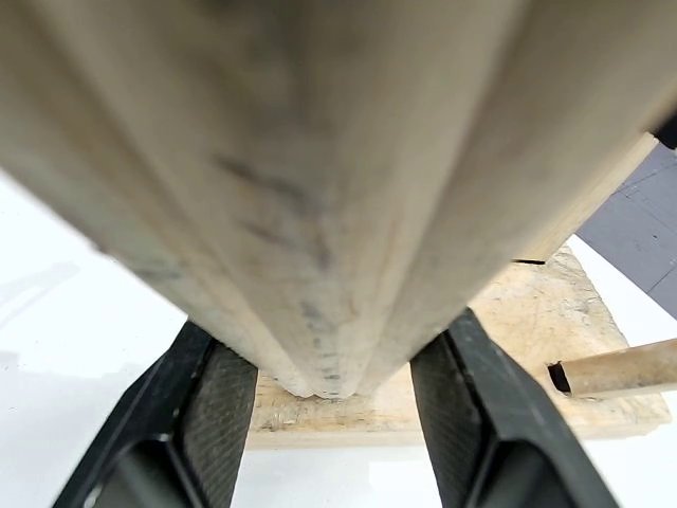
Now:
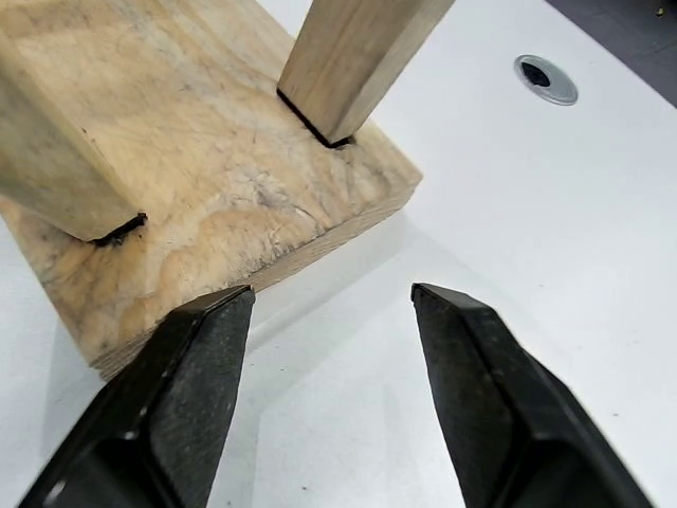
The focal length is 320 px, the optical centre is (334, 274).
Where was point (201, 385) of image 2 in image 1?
on the gripper
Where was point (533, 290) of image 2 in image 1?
out of view
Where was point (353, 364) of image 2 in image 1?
out of view
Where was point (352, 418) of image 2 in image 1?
out of view
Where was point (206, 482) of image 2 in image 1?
on the gripper
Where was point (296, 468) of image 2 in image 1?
out of view
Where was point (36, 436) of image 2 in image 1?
out of view
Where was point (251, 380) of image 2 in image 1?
out of view
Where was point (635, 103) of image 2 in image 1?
out of view
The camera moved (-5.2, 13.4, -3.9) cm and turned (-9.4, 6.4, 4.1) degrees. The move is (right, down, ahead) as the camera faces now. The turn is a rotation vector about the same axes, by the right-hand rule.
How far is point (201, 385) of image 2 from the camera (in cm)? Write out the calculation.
Same point in image 1: it moves with the camera, so can't triangulate
Depth ≈ 6.7 cm
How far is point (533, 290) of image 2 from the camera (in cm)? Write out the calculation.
Same point in image 1: out of view, so can't triangulate
Depth ≈ 16.5 cm
